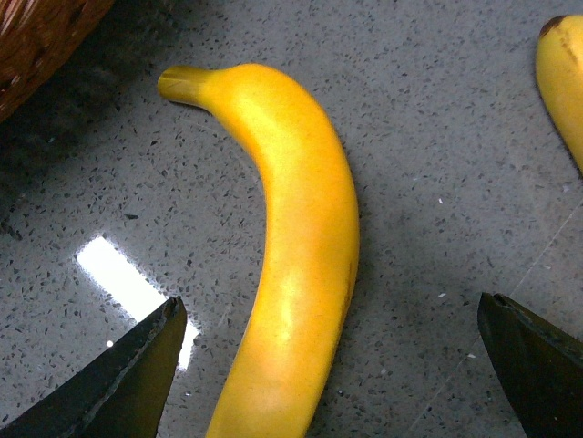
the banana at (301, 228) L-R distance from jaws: left: 0.4 cm
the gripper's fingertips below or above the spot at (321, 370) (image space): above
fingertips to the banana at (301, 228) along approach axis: 3.8 cm
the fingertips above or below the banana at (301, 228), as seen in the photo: below
